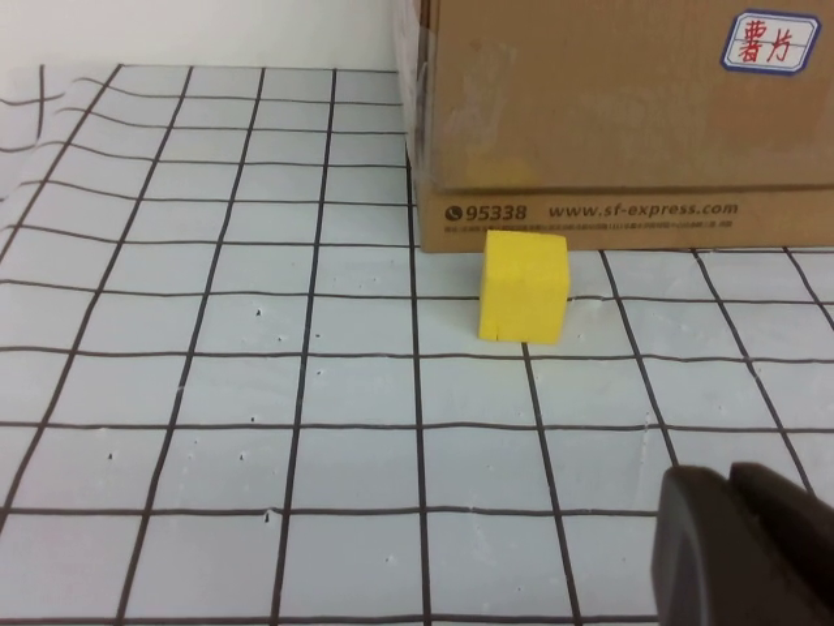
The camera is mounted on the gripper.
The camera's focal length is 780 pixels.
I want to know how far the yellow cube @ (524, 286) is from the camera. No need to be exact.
Somewhere near 0.34m.
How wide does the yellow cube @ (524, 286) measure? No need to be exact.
0.04m
